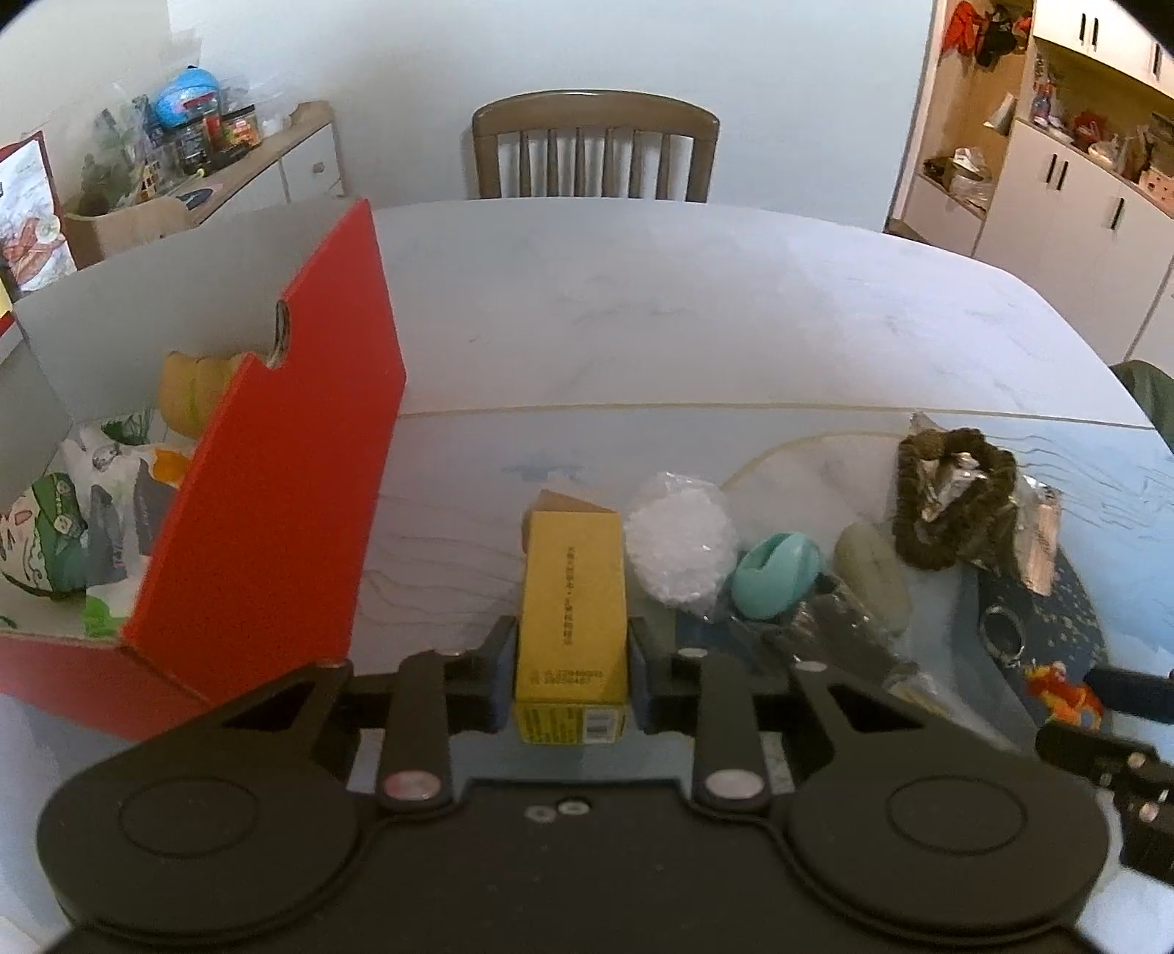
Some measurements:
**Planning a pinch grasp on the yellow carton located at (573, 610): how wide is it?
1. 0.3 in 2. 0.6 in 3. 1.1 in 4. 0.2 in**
3. 1.1 in

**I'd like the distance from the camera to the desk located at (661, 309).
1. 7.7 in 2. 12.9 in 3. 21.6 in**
2. 12.9 in

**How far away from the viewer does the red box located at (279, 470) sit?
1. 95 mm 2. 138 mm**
2. 138 mm

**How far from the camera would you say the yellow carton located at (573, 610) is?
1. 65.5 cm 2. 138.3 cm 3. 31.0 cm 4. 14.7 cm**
4. 14.7 cm

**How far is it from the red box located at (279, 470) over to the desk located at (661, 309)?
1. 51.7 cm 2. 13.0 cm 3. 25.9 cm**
3. 25.9 cm

